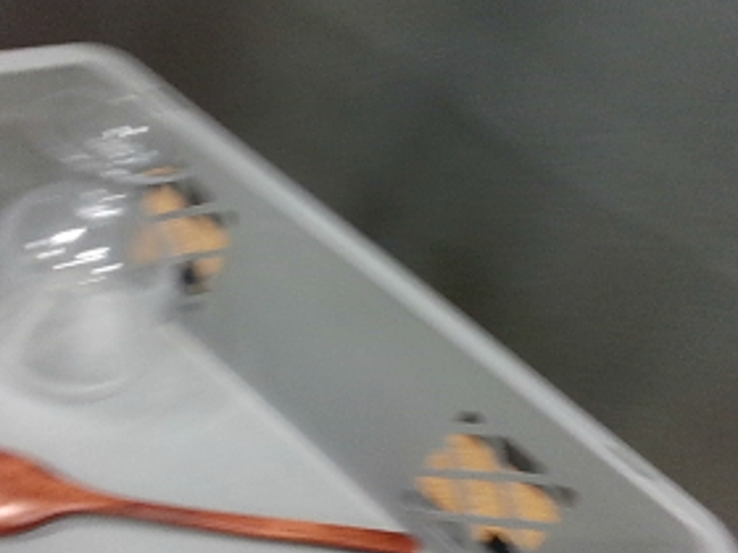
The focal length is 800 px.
Prompt: Depth estimate for the spot at (623, 335), please. (Unit: cm) A rough figure will do.
Response: Close to 49 centimetres.

Prompt: Is the spot at (525, 135) nearer to the camera than the spot at (127, 504), or the other way round?
Response: That would be the spot at (127, 504).

Prompt: Let me check the distance from the spot at (525, 135) to the spot at (127, 504). (Unit: cm) A rough figure will do.
Response: I'd say 30 centimetres.

Prompt: I'd like the distance from the camera to the spot at (143, 217). (Unit: cm) A rough figure will do.
Response: The spot at (143, 217) sits about 39 centimetres away.

Prompt: Give me the range from the camera to the spot at (183, 185). (Unit: cm) A rough figure will do.
Response: It's 43 centimetres away.

Prompt: camera to the spot at (246, 499) distance pls
(Unit: cm) A rough figure will do.
Response: Depth: 40 centimetres.

